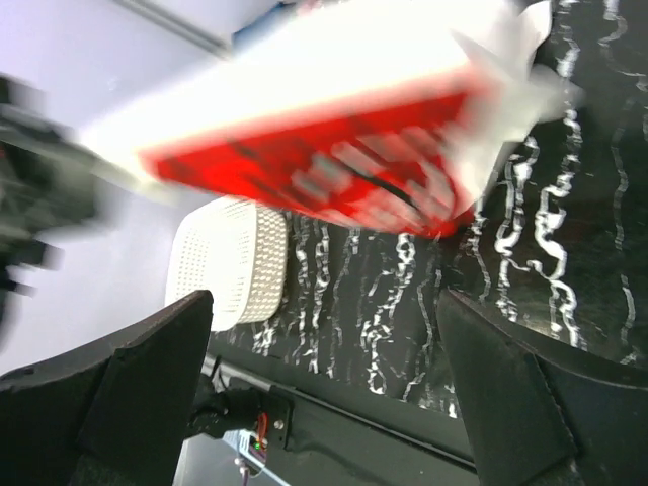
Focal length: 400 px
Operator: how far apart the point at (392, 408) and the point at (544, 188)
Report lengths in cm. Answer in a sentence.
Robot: In the real scene, the point at (392, 408) and the point at (544, 188) are separated by 29.3 centimetres, point to point.
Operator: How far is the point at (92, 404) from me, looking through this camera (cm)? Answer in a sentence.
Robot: From where the picture was taken, the point at (92, 404) is about 7.5 centimetres away.
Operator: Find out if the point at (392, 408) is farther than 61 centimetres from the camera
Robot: No.
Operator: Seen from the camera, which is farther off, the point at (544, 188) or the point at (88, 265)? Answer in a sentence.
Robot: In this photo, of the point at (544, 188) and the point at (88, 265), the more distant one is the point at (88, 265).
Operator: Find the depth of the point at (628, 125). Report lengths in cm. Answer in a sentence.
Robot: The camera sees the point at (628, 125) at a depth of 33.3 centimetres.
